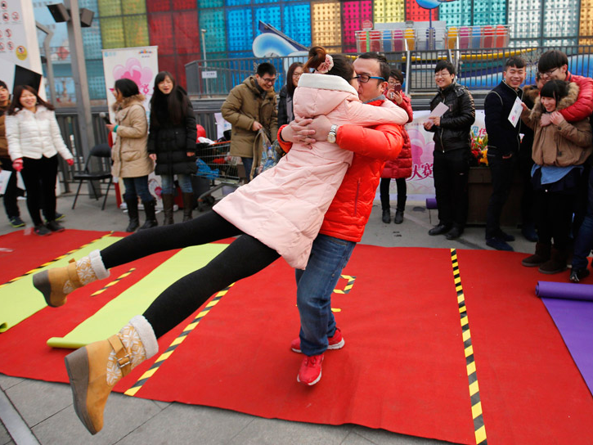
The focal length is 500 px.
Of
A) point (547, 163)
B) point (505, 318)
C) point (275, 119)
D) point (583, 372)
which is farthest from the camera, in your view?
point (275, 119)

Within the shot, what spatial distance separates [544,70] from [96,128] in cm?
769

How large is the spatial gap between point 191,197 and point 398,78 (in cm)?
286

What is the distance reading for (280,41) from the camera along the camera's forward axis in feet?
48.0

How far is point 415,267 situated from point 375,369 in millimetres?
1895

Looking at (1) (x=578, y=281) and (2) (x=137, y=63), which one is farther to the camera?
(2) (x=137, y=63)

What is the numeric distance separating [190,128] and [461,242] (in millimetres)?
3340

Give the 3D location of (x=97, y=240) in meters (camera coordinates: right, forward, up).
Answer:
(-2.33, 5.82, -0.21)

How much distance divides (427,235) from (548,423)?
334cm

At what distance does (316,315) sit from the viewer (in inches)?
102

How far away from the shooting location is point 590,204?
4.05 m

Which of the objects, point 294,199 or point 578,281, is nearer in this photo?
point 294,199

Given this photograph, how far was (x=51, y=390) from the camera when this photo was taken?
112 inches

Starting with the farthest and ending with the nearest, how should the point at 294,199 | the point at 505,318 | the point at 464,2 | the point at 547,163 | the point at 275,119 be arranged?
the point at 464,2, the point at 275,119, the point at 547,163, the point at 505,318, the point at 294,199

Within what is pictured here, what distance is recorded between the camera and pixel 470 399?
262cm

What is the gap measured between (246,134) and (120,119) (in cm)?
152

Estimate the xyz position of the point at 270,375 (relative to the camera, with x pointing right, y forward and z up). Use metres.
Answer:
(-0.15, 2.90, -0.89)

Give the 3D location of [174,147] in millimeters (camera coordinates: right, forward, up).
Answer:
(-1437, 5864, 882)

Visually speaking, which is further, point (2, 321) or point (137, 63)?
point (137, 63)

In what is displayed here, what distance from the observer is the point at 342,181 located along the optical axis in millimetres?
2487

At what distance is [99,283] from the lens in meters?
4.44

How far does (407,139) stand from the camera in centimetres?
583

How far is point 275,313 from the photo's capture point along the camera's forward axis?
3.69 m
